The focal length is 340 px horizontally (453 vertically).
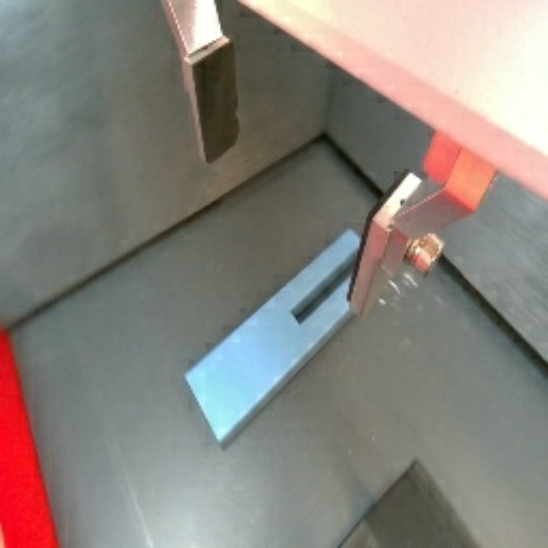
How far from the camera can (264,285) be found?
25.8 cm

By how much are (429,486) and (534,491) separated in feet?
0.285

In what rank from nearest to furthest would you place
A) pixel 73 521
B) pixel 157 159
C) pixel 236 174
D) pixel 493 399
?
1. pixel 73 521
2. pixel 493 399
3. pixel 157 159
4. pixel 236 174

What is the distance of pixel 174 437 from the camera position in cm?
20.7

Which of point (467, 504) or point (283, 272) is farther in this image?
point (283, 272)

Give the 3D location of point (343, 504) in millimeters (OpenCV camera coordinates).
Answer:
(44, 100, 192)

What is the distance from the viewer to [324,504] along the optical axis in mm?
192

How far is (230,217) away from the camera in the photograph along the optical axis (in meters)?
0.288

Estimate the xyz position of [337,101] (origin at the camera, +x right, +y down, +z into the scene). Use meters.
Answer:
(0.067, -0.124, 0.319)

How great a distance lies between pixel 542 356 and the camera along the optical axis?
0.728 ft

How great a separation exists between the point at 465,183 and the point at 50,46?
0.262 m

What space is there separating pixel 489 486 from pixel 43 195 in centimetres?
32.1

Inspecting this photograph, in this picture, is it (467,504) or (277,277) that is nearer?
(467,504)

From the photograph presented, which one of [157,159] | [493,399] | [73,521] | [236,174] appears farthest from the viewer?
[236,174]

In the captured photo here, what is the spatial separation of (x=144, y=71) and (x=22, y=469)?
210 mm

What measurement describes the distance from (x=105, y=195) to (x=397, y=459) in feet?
0.795

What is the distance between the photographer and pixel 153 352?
0.232 m

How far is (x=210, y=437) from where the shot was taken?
0.208 meters

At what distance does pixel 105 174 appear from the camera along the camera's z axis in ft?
0.810

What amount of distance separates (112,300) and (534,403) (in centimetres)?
29.9

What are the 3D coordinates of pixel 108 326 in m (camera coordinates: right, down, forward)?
(-0.115, 0.028, 0.240)

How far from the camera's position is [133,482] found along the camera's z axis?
0.195 meters

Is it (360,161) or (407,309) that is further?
(360,161)
